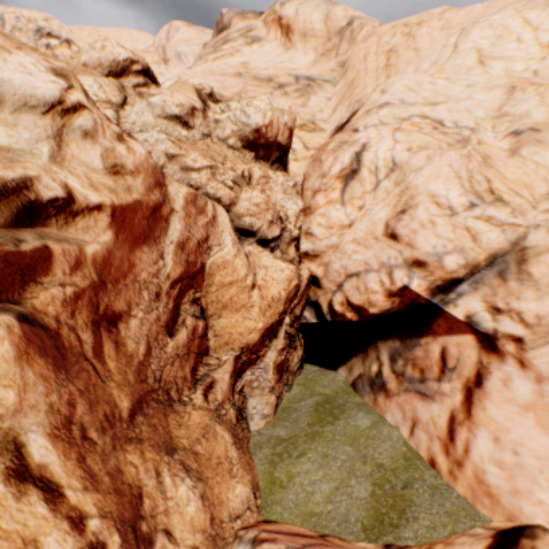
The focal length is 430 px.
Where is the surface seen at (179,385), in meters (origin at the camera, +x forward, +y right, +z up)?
(10.48, -2.43, -2.85)

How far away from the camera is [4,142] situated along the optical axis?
22.6 ft

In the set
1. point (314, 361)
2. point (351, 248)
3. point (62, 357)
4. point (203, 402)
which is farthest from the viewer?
point (314, 361)

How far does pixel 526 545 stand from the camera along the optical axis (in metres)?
8.59

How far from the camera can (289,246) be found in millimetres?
15751

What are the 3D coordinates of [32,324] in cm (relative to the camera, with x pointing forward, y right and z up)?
(541, -316, -66)

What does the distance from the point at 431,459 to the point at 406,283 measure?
502 cm

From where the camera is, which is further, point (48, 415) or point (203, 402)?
point (203, 402)

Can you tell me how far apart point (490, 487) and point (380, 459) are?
301 cm

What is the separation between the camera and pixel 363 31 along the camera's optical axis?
3038cm

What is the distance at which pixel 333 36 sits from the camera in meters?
31.6

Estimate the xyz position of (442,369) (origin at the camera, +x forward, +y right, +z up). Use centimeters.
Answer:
(1203, 468, -273)

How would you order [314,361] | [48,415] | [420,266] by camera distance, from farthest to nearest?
[314,361]
[420,266]
[48,415]

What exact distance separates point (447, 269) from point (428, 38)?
46.5ft

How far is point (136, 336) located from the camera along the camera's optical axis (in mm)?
8576

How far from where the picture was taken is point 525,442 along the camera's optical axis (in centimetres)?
960

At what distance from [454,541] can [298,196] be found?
39.6 ft

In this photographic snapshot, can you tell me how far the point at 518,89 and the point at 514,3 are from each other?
7388 mm

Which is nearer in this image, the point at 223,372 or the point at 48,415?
the point at 48,415

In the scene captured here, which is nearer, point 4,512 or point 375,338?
point 4,512

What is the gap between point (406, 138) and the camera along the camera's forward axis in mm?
14681

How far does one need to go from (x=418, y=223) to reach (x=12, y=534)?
11.4 metres

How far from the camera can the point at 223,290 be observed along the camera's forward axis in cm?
1174
